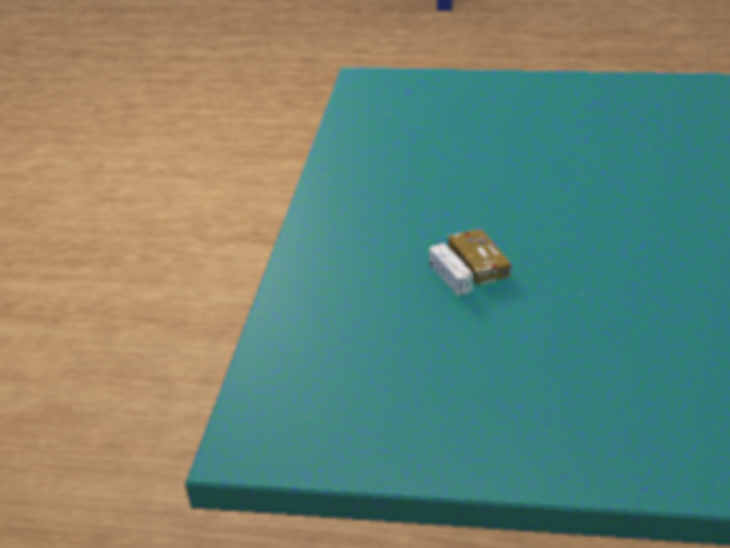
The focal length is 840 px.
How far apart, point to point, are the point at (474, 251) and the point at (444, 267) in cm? 3.7
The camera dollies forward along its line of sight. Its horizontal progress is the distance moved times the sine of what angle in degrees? 55
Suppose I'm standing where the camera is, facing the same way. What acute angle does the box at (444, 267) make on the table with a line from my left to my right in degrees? 67
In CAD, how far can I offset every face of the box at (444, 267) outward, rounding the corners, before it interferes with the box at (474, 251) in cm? 0.7
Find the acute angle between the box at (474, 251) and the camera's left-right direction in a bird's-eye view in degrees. 71
